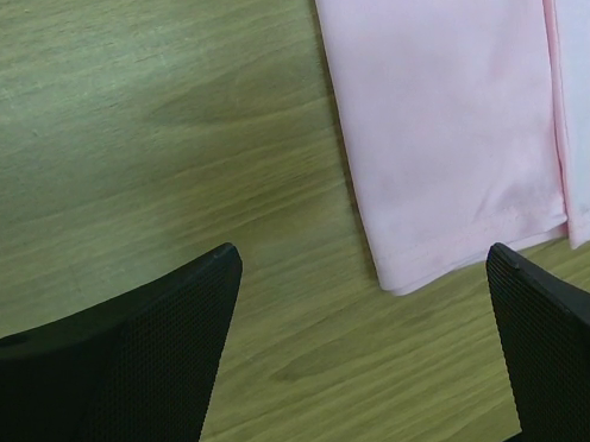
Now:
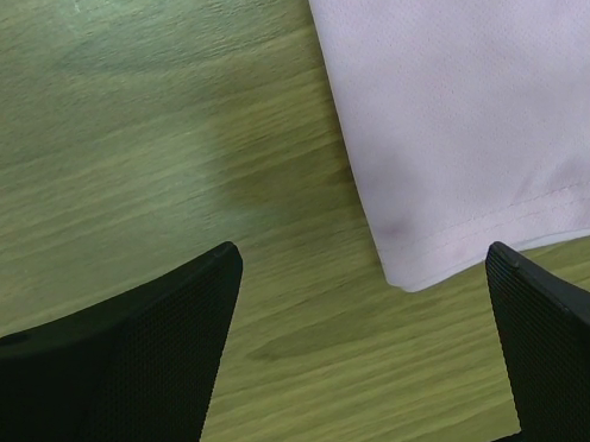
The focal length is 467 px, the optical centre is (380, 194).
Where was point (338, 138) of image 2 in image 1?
[355, 176]
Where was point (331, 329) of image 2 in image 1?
[345, 345]
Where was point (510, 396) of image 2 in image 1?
[498, 402]
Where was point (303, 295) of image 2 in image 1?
[323, 313]
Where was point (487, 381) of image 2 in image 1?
[474, 390]
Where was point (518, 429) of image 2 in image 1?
[506, 436]
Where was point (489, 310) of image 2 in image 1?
[475, 319]
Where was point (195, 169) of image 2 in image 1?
[244, 202]
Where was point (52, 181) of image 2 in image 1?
[123, 215]
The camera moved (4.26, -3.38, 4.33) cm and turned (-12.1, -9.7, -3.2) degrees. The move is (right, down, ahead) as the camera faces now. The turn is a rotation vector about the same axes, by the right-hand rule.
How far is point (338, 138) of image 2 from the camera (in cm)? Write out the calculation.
Match in image 1: (355, 176)
Lens distortion: small
Corrected for the turn = (355, 176) rotated by (12.1, 9.7, 3.2) degrees = (439, 75)
Parallax in x = 439 - 338 = 101 px
Pixels from centre = 439 - 380 = 59 px
Depth = (focal length × move right - pixels from centre × move ahead) / parallax = (467 × 4.26 - 59 × 4.33) / 101 = (1989.42 - 255.47) / 101 = 1733.95 / 101 = 17.2 cm
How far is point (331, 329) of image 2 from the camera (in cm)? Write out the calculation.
Match in image 1: (345, 345)
Lens distortion: small
Corrected for the turn = (345, 345) rotated by (12.1, 9.7, 3.2) degrees = (419, 242)
Parallax in x = 419 - 331 = 88 px
Pixels from centre = 419 - 380 = 39 px
Depth = (focal length × move right - pixels from centre × move ahead) / parallax = (467 × 4.26 - 39 × 4.33) / 88 = (1989.42 - 168.87) / 88 = 1820.55 / 88 = 20.7 cm
